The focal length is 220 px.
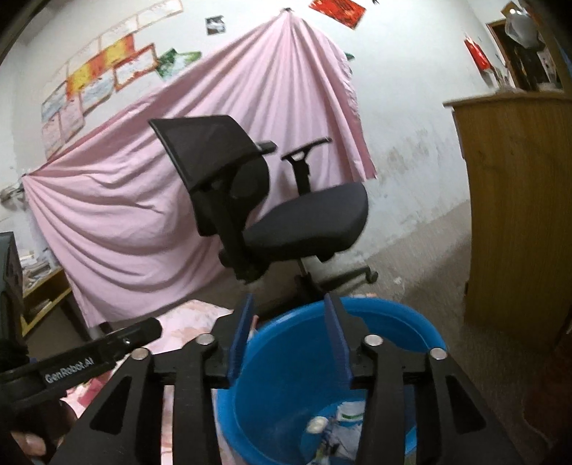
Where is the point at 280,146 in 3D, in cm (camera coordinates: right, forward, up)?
(-2.7, 101.1, 40.8)

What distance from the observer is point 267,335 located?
314mm

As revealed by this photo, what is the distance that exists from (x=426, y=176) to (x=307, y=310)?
138.6 centimetres

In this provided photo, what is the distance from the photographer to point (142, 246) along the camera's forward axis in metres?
0.942

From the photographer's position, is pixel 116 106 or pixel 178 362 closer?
pixel 178 362

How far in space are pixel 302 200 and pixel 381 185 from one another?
2.126 feet

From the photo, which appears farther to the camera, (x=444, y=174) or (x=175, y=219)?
(x=444, y=174)

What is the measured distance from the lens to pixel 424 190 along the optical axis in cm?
127.7

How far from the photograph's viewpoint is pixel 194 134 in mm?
686

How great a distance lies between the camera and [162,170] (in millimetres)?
904

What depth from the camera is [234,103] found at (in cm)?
92.3

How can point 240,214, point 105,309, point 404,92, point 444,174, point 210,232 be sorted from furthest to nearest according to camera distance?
point 444,174 → point 404,92 → point 105,309 → point 210,232 → point 240,214

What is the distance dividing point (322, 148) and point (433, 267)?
828mm

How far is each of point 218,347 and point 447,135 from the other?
184.2 centimetres

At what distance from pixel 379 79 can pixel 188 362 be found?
1.517 m

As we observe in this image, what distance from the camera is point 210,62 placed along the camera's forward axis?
820mm

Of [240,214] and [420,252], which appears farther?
[420,252]

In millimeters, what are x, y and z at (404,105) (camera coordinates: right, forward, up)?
(748, 1113, 814)

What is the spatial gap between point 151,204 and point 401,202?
1.398 meters

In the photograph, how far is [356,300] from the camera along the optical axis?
1.058 feet

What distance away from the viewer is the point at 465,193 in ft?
4.492

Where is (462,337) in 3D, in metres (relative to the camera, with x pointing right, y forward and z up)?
(0.633, 0.546, -0.368)

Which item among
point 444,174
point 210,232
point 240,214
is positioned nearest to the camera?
point 240,214
